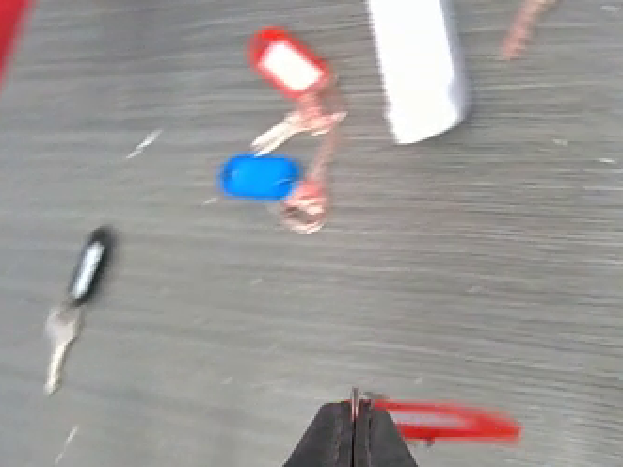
Query: If a banner gradually covered the image from the bottom up, which of the blue-tagged key at (264, 177) or the curved red plastic grip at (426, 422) would be hidden first?
Result: the curved red plastic grip
Query: A robot computes the horizontal offset from the red-and-white tag at (281, 59) to the curved red plastic grip in image pixels, with x increasing rightward. Is that offset positive or negative?
Result: positive
Query: After rotating the image 180 degrees, would the red-and-white tag at (281, 59) be shown higher than the blue-tagged key at (264, 177)?
Result: no
Query: If the image centre were the origin and the x-axis pointed right, would the curved red plastic grip's x value be negative or positive?
Result: positive
